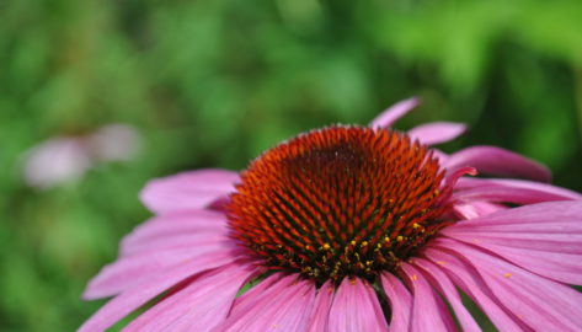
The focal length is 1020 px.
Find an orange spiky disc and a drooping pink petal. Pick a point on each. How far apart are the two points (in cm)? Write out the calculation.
Orange spiky disc: at (337, 203), depth ≈ 16.9 cm
Drooping pink petal: at (153, 267), depth ≈ 17.8 cm
Difference in the image plane ≈ 3.4 cm
Depth difference = 17.8 - 16.9 = 0.9 cm
Total distance = sqrt(difference in the image plane^2 + depth difference^2) = sqrt(3.4^2 + 0.9^2) = 3.5 cm
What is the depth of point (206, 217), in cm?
19.3
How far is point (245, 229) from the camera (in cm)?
17.6
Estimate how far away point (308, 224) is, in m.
0.17
